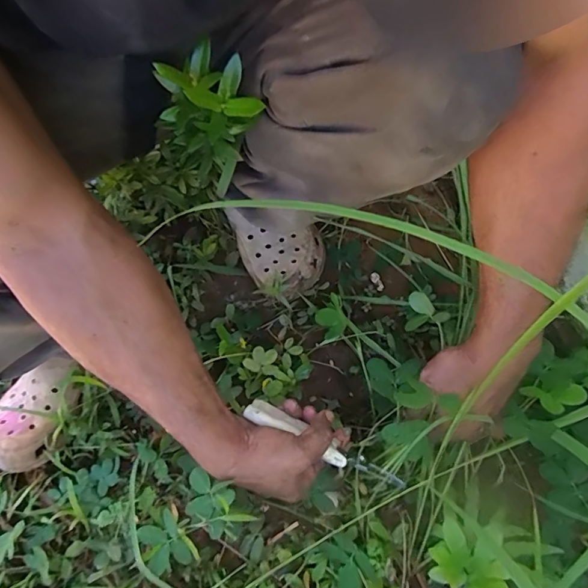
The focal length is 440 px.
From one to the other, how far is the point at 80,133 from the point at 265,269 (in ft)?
0.85

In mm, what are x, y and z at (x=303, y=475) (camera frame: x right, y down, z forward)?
(9, 167, 404)

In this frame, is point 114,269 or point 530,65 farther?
point 114,269

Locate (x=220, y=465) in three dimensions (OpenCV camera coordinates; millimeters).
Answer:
(-61, 142, 364)

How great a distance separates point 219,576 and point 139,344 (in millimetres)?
254

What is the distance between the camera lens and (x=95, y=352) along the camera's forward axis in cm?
32.2

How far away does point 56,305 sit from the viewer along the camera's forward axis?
30.2 cm

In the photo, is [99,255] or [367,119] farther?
[99,255]

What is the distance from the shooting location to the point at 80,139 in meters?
0.37

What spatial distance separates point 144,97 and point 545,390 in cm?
44.0

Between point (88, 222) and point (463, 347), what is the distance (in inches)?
12.08

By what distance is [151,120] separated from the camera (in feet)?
1.25

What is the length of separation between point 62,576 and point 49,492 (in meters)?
0.09

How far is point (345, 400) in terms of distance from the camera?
21.23 inches

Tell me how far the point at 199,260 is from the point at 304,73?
33.2cm

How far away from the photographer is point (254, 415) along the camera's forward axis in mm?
403

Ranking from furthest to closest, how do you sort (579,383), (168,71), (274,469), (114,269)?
(579,383), (274,469), (114,269), (168,71)

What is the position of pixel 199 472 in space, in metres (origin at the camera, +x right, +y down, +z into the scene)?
(-0.082, 0.156, 0.385)

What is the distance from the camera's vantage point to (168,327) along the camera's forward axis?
1.131ft

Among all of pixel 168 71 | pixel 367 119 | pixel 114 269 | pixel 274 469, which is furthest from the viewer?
pixel 274 469

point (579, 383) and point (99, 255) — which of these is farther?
point (579, 383)

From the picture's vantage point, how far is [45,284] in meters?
0.30

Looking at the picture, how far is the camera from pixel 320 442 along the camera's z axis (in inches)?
15.10
